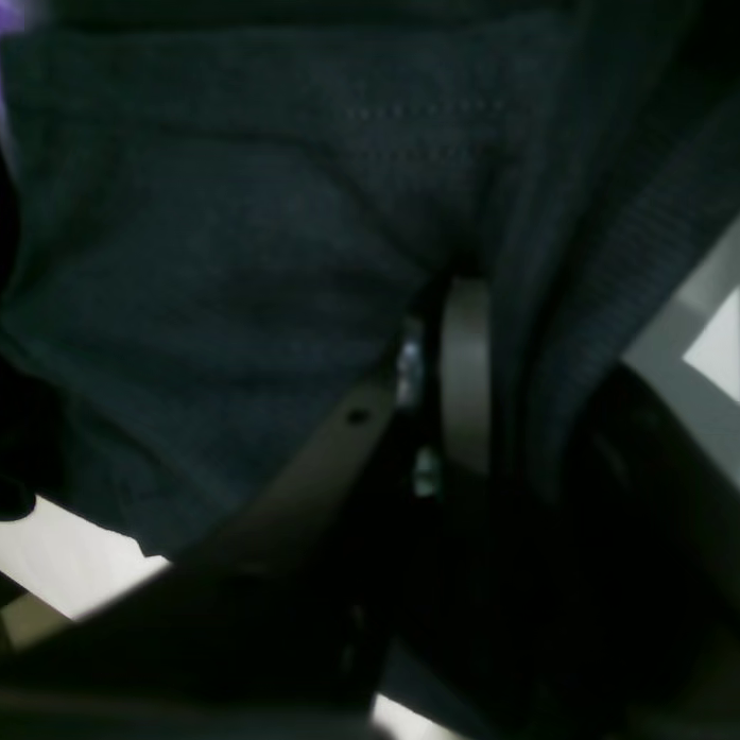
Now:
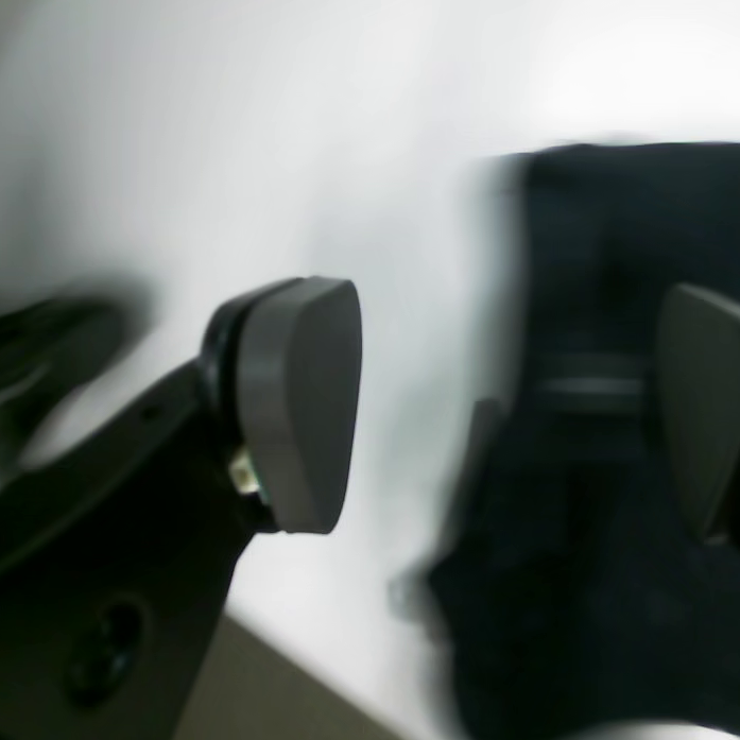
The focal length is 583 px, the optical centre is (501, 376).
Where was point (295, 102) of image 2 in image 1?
out of view
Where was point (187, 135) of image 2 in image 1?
out of view
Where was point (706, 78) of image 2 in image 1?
out of view
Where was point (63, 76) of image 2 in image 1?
out of view
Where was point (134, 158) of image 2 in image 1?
out of view
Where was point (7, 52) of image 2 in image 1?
out of view
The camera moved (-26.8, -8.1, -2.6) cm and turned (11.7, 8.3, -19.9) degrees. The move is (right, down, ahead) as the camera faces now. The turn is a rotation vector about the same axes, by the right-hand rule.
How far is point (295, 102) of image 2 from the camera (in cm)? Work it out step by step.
In image 1: out of view, so can't triangulate
Depth by eye ≈ 30.7 cm
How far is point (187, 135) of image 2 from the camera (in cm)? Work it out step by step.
In image 1: out of view, so can't triangulate
Depth by eye ≈ 34.2 cm
